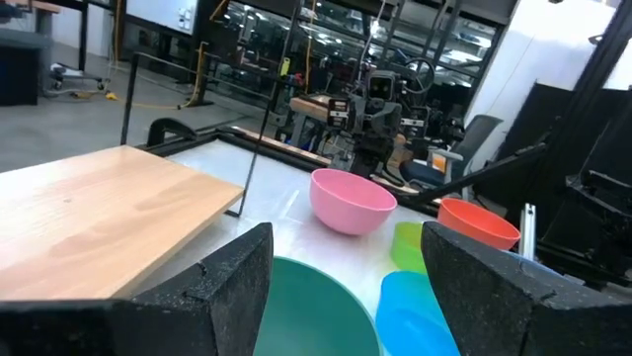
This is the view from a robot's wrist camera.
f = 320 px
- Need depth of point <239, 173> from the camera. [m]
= 0.613
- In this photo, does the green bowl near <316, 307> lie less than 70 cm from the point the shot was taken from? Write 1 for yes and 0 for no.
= 1
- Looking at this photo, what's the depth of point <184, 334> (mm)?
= 49
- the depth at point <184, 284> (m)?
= 0.063
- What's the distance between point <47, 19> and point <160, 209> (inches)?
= 130.0
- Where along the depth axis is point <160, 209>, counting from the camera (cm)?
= 34.1
